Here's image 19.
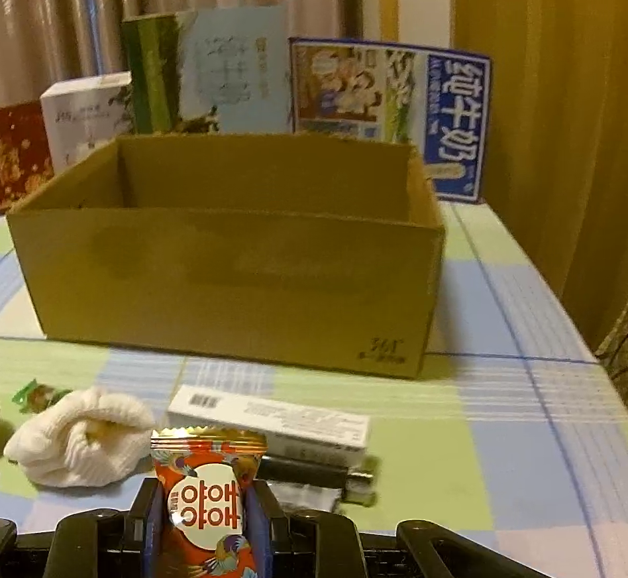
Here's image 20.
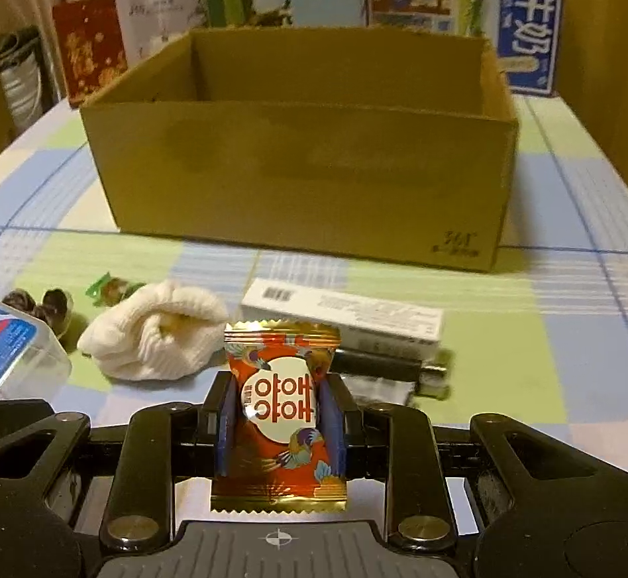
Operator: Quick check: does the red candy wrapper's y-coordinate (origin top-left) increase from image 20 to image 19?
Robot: yes
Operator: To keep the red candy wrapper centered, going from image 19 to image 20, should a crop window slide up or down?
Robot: up
